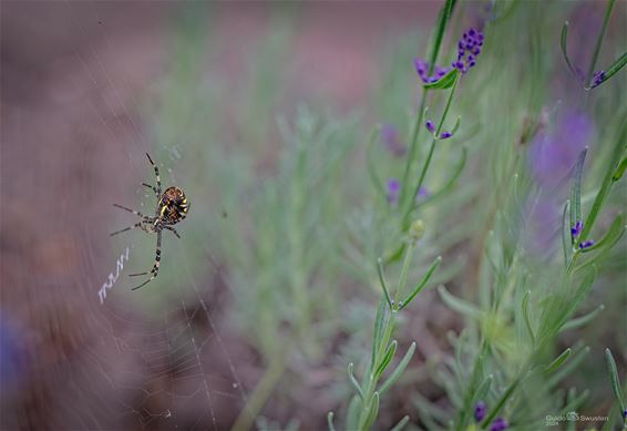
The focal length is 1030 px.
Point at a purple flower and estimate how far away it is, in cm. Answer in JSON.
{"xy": [559, 147], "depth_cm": 36.0}
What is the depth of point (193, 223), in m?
0.405
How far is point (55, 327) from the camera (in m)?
0.411
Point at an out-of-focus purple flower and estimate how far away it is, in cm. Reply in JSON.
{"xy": [554, 175], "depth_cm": 35.4}
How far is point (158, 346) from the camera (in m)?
0.381
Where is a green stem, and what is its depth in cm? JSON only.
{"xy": [431, 149], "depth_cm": 27.0}
